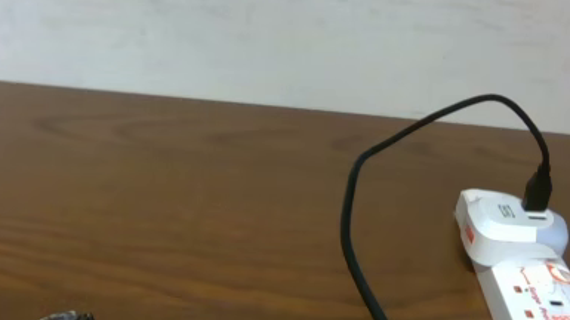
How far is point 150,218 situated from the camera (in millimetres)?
401

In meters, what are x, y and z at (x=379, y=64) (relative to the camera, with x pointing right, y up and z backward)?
(0.114, 0.114, -0.572)

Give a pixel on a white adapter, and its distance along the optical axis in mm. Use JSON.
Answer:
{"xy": [511, 225], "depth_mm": 319}

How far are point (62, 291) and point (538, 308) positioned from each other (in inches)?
12.27

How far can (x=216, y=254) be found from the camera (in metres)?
0.36

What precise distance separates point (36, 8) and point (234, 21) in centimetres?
23.5

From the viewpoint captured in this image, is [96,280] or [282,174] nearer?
[96,280]

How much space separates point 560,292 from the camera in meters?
0.30

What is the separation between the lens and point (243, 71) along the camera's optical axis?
0.60 meters

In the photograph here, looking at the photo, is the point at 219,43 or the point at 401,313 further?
the point at 219,43

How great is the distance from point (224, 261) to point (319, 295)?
7.6 cm

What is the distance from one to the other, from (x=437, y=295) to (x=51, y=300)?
0.859ft

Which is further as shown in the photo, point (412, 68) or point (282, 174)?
point (412, 68)

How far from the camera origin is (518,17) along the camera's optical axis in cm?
52.7

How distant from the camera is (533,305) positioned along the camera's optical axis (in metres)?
0.29

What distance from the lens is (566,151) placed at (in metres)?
0.54

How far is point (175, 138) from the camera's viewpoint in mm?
528

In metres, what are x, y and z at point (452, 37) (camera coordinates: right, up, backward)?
(0.194, 0.141, -0.547)
